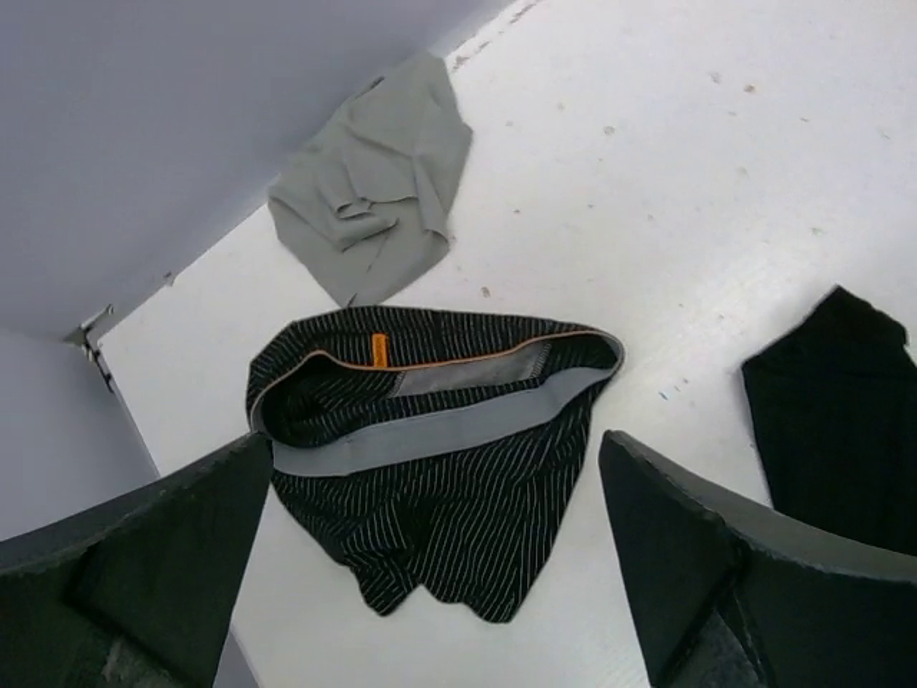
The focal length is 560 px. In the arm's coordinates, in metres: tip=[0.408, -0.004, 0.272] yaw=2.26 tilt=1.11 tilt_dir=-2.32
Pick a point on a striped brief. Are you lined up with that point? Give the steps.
Striped brief: at (427, 430)
Spot straight below the gripper: (547, 470)
Gap right in the picture: about -0.082 m
Gap up in the picture: about 0.028 m
Picture right, in the arm's axes = (cos(yaw), sin(yaw)) = (cos(2.26), sin(2.26)) = (-0.636, 0.772)
Picture up, in the arm's axes = (-sin(yaw), cos(yaw)) = (-0.772, -0.636)
Move = gap right * picture right + gap up * picture up = -0.082 * (-0.636, 0.772) + 0.028 * (-0.772, -0.636) = (0.031, -0.081) m
New position = tip + move = (0.408, -0.004) + (0.031, -0.081) = (0.439, -0.085) m
Length of the move = sqrt(0.031^2 + (-0.081)^2) = 0.087 m
Lined up (within 0.02 m)? 0.087 >= 0.02, so no
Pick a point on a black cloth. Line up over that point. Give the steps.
Black cloth: at (833, 387)
Spot straight below the gripper: (547, 470)
Gap right in the picture: about 0.185 m
Gap up in the picture: about 0.050 m
Picture right, in the arm's axes = (cos(yaw), sin(yaw)) = (cos(2.26), sin(2.26)) = (-0.636, 0.772)
Picture up, in the arm's axes = (-sin(yaw), cos(yaw)) = (-0.772, -0.636)
Move = gap right * picture right + gap up * picture up = 0.185 * (-0.636, 0.772) + 0.050 * (-0.772, -0.636) = (-0.156, 0.111) m
New position = tip + move = (0.408, -0.004) + (-0.156, 0.111) = (0.252, 0.107) m
Length of the move = sqrt((-0.156)^2 + 0.111^2) = 0.191 m
Lined up before the move (within 0.02 m)? 0.191 >= 0.02, so no
